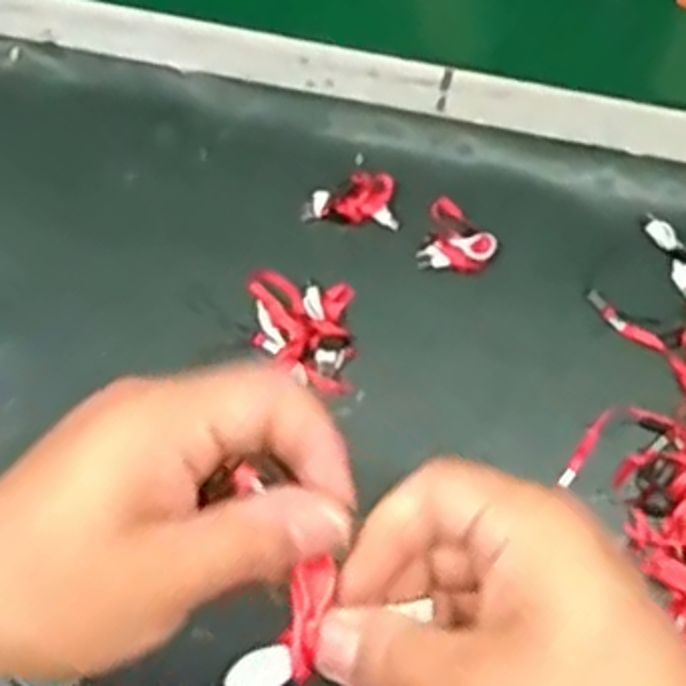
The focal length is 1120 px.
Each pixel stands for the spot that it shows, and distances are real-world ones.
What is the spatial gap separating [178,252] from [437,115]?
20.5cm

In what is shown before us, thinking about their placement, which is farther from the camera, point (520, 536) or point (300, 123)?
point (300, 123)

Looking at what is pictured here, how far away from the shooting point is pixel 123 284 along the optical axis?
818 millimetres

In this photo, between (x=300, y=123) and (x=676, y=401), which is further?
(x=300, y=123)

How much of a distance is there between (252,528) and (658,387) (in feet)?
1.478

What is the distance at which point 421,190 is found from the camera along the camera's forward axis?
2.549 ft

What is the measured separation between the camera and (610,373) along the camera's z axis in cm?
74.4

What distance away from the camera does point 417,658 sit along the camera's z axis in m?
0.341

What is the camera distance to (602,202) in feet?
2.481

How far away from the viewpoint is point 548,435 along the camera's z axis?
0.741 m

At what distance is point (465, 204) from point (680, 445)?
21.8 centimetres

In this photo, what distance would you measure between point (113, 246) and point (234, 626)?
10.64 inches

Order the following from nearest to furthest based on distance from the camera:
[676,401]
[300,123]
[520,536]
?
[520,536] < [676,401] < [300,123]

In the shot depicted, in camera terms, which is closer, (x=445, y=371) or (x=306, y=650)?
(x=306, y=650)

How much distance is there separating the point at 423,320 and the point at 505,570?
0.437m

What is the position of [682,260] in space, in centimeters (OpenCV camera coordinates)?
(23.1, -5.5, 74.2)

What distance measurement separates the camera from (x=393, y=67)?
2.651ft

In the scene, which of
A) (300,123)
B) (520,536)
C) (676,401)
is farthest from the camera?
(300,123)

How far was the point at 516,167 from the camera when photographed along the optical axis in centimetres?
76.9

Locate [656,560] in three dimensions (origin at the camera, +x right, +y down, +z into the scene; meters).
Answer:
(0.197, 0.136, 0.704)

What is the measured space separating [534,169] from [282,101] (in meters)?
0.189

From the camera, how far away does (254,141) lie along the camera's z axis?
81.2cm

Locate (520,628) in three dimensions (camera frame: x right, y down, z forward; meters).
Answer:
(0.052, 0.081, 0.332)
